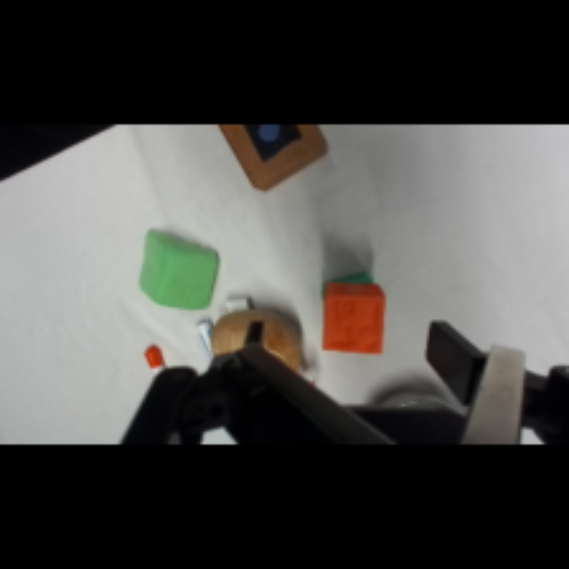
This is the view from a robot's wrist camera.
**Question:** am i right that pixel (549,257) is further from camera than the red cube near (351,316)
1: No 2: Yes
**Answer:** 2

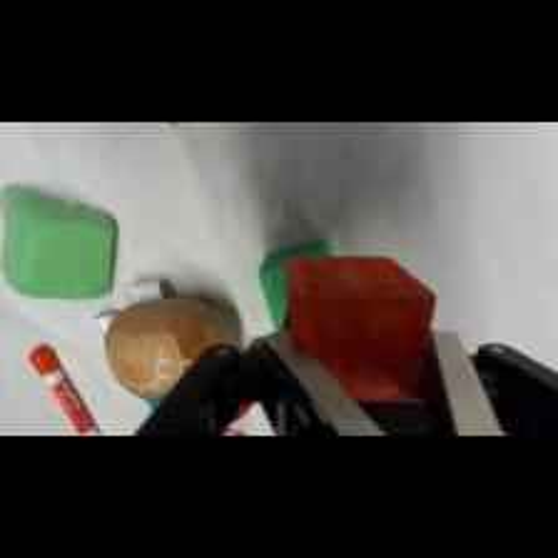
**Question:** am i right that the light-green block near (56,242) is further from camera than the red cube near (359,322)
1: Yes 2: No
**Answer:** 1

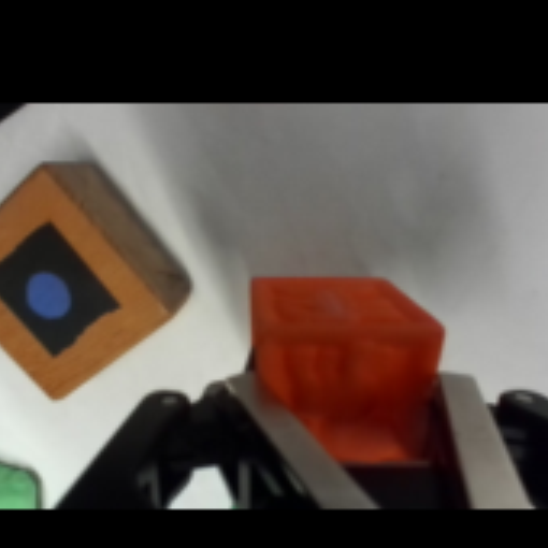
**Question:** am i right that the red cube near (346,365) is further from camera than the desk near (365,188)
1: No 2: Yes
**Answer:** 1

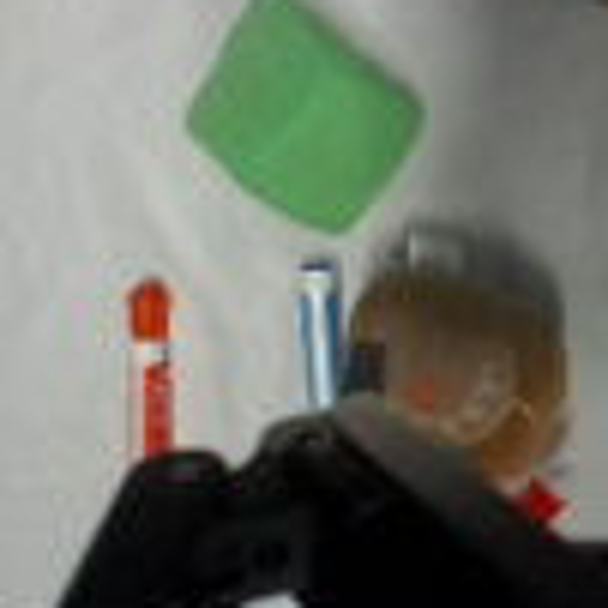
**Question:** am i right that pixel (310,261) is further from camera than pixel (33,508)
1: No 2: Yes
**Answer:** 1

